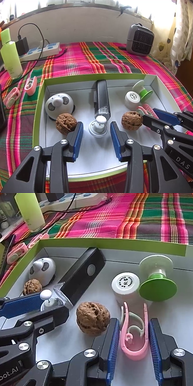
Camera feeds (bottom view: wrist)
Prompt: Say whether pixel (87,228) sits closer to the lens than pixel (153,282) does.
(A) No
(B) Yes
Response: (A)

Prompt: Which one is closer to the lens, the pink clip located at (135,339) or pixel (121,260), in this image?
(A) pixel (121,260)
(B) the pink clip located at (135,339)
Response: (B)

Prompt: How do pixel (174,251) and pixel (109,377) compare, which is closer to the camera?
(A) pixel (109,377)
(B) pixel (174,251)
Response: (A)

